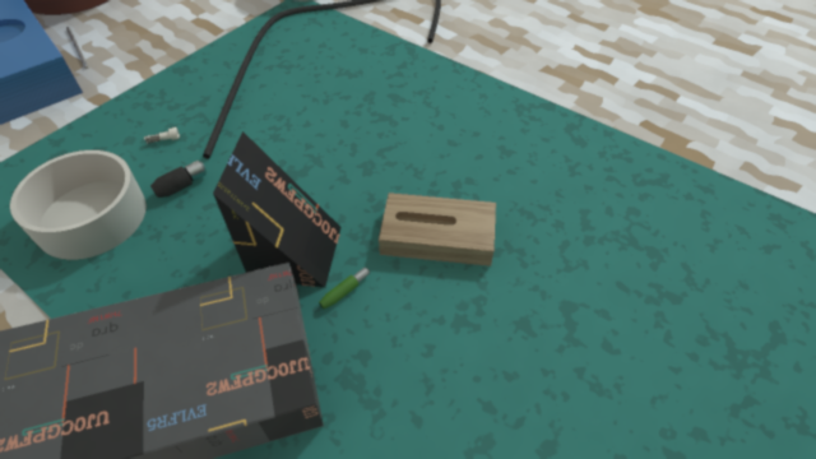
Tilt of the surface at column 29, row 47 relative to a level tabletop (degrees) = 0°
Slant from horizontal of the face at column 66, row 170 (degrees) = 89°
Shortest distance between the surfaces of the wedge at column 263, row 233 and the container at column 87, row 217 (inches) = 3.6 in
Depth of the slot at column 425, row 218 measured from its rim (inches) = 0.3 in
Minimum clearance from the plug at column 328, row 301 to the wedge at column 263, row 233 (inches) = 0.3 in
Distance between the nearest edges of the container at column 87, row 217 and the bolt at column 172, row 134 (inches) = 1.6 in
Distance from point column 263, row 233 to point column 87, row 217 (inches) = 6.4 in
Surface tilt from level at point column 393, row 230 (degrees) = 0°
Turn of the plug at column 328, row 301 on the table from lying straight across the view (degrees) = 44°
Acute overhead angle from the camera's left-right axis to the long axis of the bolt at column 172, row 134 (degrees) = 20°
